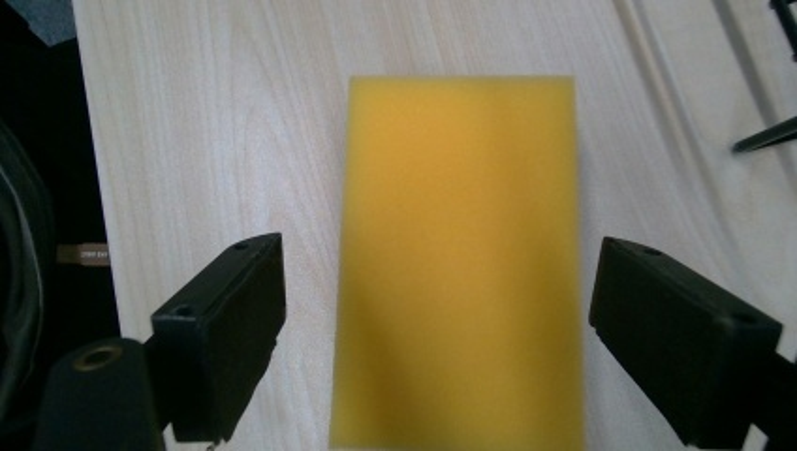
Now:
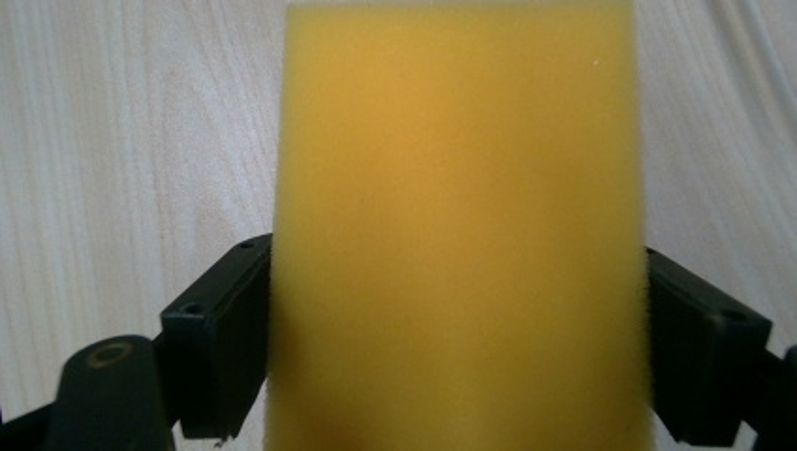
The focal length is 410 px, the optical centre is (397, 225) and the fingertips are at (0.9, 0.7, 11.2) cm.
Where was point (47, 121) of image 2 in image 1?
[159, 146]
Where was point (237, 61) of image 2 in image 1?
[300, 104]
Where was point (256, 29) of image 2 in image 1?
[313, 79]
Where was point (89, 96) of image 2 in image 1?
[189, 129]
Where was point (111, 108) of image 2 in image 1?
[206, 138]
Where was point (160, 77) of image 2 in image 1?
[243, 118]
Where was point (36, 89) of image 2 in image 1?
[151, 122]
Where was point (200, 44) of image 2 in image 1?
[272, 91]
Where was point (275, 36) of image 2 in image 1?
[328, 86]
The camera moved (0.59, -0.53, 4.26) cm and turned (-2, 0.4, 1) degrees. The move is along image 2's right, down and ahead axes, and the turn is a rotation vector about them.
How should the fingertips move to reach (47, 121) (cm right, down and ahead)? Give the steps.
Same point in image 1: (159, 146)
Lens distortion: small
Without the rotation = (159, 146) rotated by (2, -0.4, -1) degrees = (152, 135)
Parallax in x = 152 - 47 = 105 px
Pixels from centre = 152 - 397 = -245 px
Depth = (focal length * move right - pixels from centre * move ahead) / parallax = (410 * 0.59 - (-245) * 4.26) / 105 = (241.9 - (-1043.7)) / 105 = 1285.6 / 105 = 12.2 cm
Right of the camera = (x - centre x) * depth / focal length = (47 - 397) * 12.2 / 410 = -10.4 cm
Down from the camera = (y - centre y) * depth / focal length = (121 - 225) * 12.2 / 410 = -3.1 cm
From the fingertips = (right, down, depth) - fingertips = (-10.4, -3.1, 12.2) - (0.9, 0.7, 11.2) = (-11.3, -3.8, 1.0) cm
Would closing now pinch that exact spot? no
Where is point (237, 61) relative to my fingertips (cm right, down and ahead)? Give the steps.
Same point in image 1: (300, 104)
Lens distortion: small
Without the rotation = (300, 104) rotated by (2, -0.4, -1) degrees = (294, 90)
Parallax in x = 294 - 237 = 57 px
Pixels from centre = 294 - 397 = -103 px
Depth = (focal length * move right - pixels from centre * move ahead) / parallax = (410 * 0.59 - (-103) * 4.26) / 57 = (241.9 - (-438.78)) / 57 = 680.68 / 57 = 11.9 cm
Right of the camera = (x - centre x) * depth / focal length = (237 - 397) * 11.9 / 410 = -4.6 cm
Down from the camera = (y - centre y) * depth / focal length = (61 - 225) * 11.9 / 410 = -4.8 cm
From the fingertips = (right, down, depth) - fingertips = (-4.6, -4.8, 11.9) - (0.9, 0.7, 11.2) = (-5.5, -5.5, 0.7) cm
Would closing now pinch that exact spot? no
